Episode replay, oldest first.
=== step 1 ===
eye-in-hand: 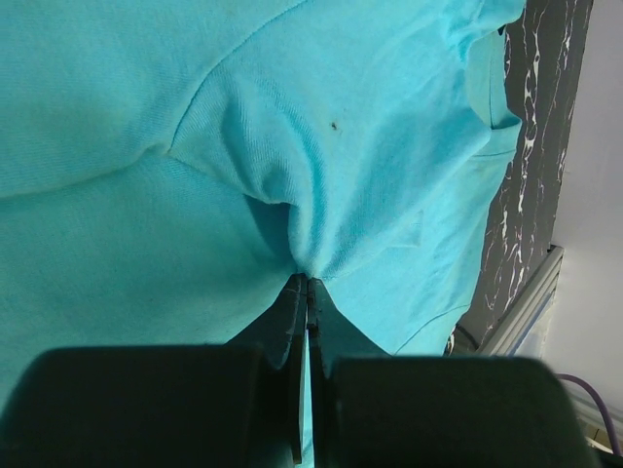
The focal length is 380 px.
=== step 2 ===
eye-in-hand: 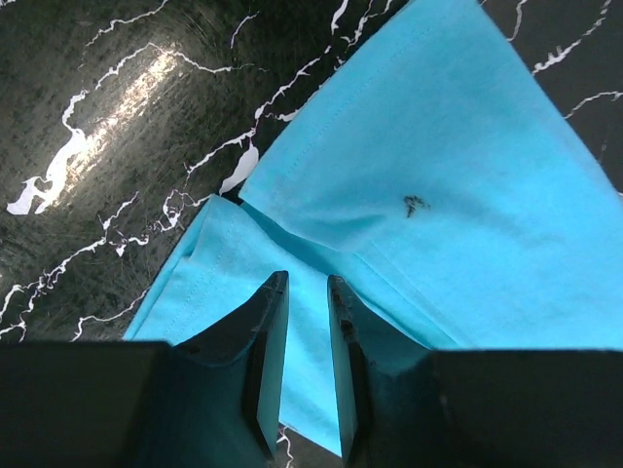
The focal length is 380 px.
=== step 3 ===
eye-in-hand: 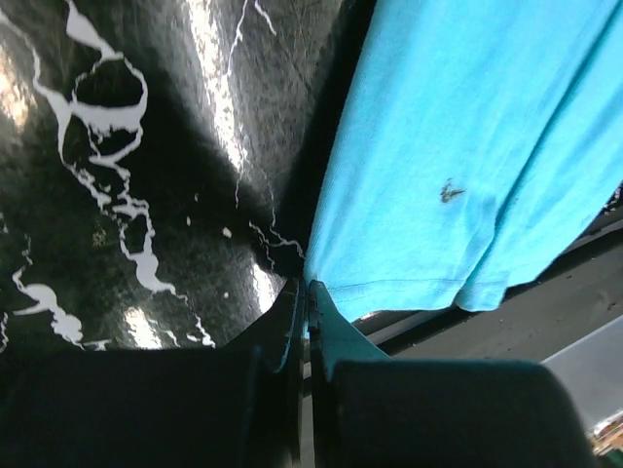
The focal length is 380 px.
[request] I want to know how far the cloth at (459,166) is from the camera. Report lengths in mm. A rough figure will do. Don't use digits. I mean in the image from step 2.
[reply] one hundred seventy-two millimetres
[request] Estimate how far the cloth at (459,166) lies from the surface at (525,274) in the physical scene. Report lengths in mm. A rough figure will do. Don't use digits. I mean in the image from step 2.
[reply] seventy-five millimetres
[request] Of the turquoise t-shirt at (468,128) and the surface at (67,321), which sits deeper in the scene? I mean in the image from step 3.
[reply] the turquoise t-shirt at (468,128)
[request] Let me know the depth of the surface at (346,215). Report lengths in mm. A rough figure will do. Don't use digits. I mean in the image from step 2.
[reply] one hundred seventy-two millimetres
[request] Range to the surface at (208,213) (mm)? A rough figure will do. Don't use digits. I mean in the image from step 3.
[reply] one hundred thirty-four millimetres
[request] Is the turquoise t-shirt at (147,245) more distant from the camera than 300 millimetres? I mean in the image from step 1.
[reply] no
